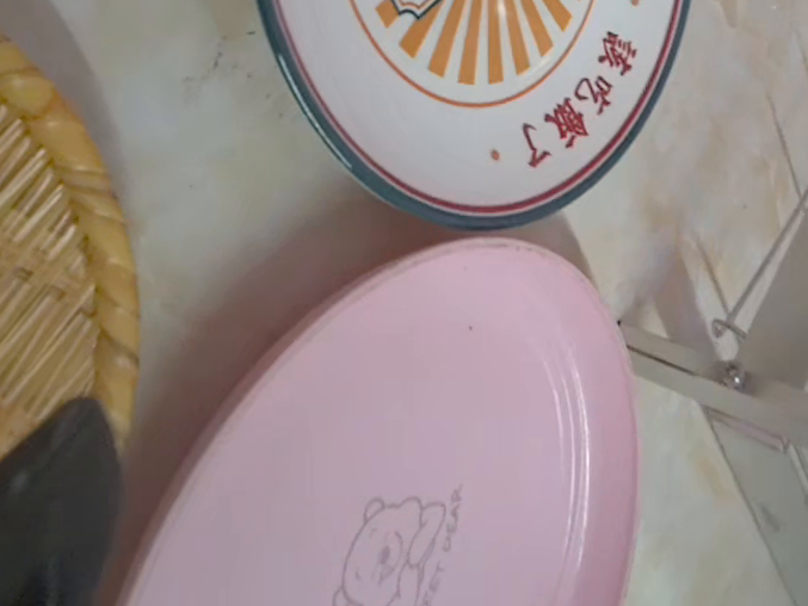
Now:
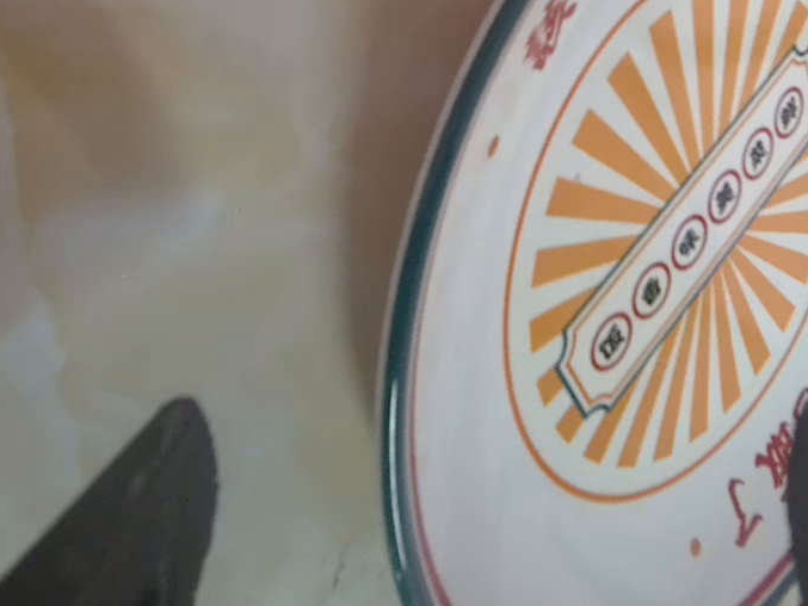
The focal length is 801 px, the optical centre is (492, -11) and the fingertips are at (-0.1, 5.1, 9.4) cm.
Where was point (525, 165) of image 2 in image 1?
out of view
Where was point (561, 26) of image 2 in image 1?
out of view
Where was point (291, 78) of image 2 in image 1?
out of view
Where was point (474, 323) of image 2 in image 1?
out of view
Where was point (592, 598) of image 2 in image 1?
[419, 141]
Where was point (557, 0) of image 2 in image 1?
out of view
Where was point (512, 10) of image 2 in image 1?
out of view
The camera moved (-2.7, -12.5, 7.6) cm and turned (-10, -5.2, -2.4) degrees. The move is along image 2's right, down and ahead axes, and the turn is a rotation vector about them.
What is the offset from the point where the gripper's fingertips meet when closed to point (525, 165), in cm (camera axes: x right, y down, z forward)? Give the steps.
Same point in image 1: out of view, so can't triangulate
Depth by eye ≈ 15.3 cm
Right of the camera ≈ 0.6 cm
Down from the camera ≈ 3.1 cm
From the fingertips = (right, down, depth) - fingertips = (0.6, 3.1, 15.3) - (-0.1, 5.1, 9.4) = (0.7, -2.0, 5.9) cm
Between the fingers? no
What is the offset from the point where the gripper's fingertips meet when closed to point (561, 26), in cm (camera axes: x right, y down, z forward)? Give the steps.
Same point in image 1: out of view, so can't triangulate
Depth by eye ≈ 14.6 cm
Right of the camera = (x - centre x) * depth / focal length = (561 - 492) * 14.6 / 801 = 1.3 cm
Down from the camera = (y - centre y) * depth / focal length = (26 - (-11)) * 14.6 / 801 = 0.7 cm
From the fingertips = (right, down, depth) - fingertips = (1.3, 0.7, 14.6) - (-0.1, 5.1, 9.4) = (1.4, -4.4, 5.2) cm
Between the fingers? no
